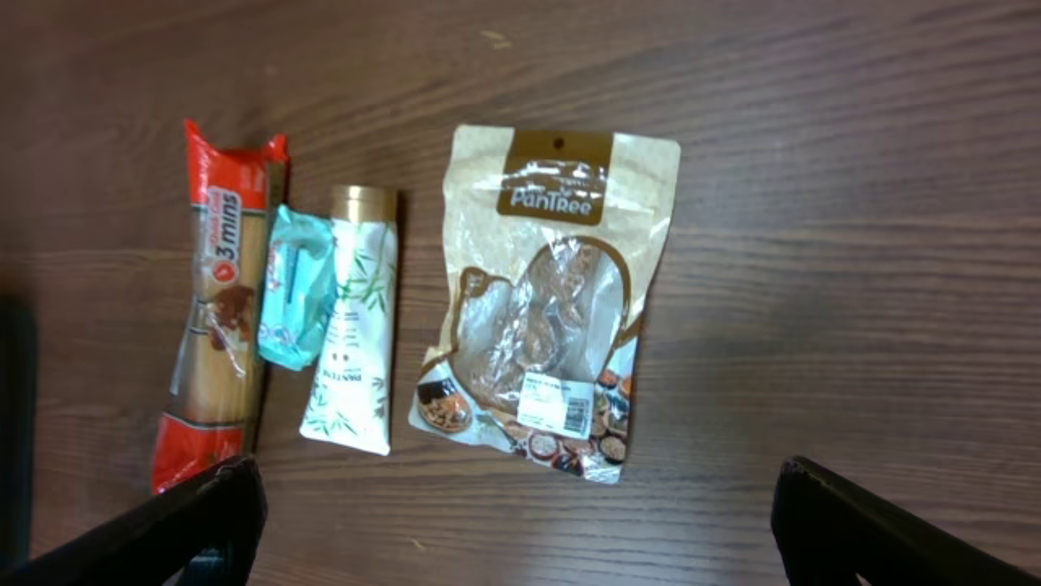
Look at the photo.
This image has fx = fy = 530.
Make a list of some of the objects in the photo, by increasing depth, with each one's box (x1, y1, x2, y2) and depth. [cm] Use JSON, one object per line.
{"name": "brown and white pouch", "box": [410, 125, 680, 483], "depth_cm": 34.7}
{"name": "white tube with gold cap", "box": [301, 186, 399, 456], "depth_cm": 41.1}
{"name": "teal plastic packet", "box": [257, 205, 335, 370], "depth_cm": 41.3}
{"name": "red spaghetti package", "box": [151, 120, 288, 493], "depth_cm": 43.4}

